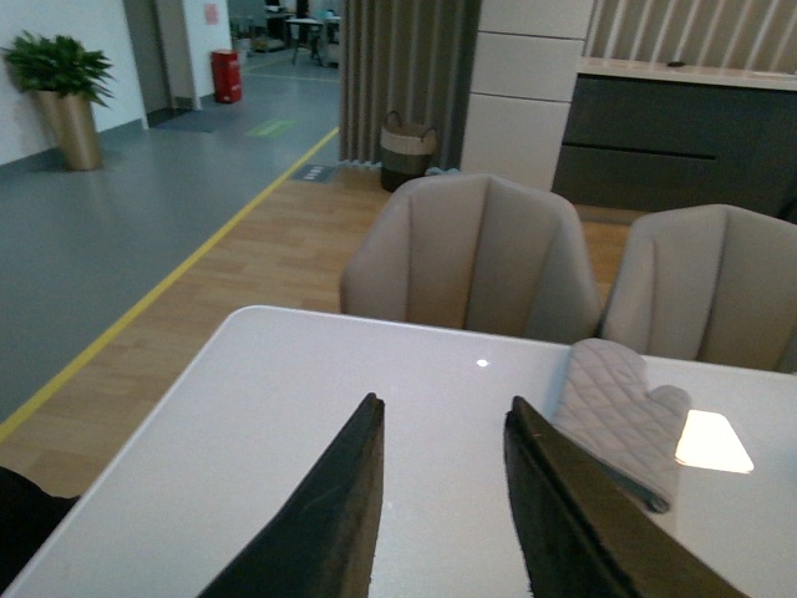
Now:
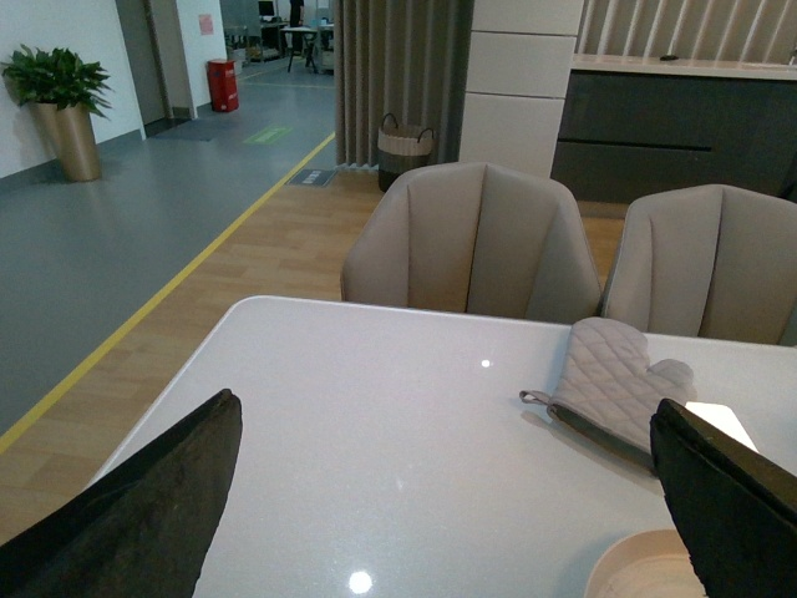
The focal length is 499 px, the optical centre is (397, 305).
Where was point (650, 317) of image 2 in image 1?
[650, 335]
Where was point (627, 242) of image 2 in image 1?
[629, 260]
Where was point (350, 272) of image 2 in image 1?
[349, 281]
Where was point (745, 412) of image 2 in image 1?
[742, 443]
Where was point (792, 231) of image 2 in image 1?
[796, 254]
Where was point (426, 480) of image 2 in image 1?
[419, 508]
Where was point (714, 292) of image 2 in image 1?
[715, 312]
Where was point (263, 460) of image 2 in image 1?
[256, 483]
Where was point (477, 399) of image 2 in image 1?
[473, 422]
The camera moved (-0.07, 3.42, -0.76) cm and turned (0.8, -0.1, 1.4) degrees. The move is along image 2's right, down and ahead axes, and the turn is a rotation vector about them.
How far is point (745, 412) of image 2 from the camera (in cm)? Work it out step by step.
In image 1: (742, 443)
Lens distortion: small
Without the rotation = (742, 443) rotated by (-0.8, 0.1, -1.4) degrees = (748, 442)
Shift in y = 442 - 412 = 30 px
Pixels from centre = 442 - 305 = 137 px
Depth = (focal length * move down - pixels from centre * move ahead) / shift = (499 * 3.42 - 137 * (-0.76)) / 30 = (1706.58 - (-104.12)) / 30 = 1810.7 / 30 = 60.4 cm
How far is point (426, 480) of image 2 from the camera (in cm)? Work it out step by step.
In image 1: (419, 508)
Lens distortion: small
Without the rotation = (419, 508) rotated by (-0.8, 0.1, -1.4) degrees = (425, 516)
Shift in y = 516 - 480 = 36 px
Pixels from centre = 516 - 305 = 211 px
Depth = (focal length * move down - pixels from centre * move ahead) / shift = (499 * 3.42 - 211 * (-0.76)) / 36 = (1706.58 - (-160.36)) / 36 = 1866.94 / 36 = 51.9 cm
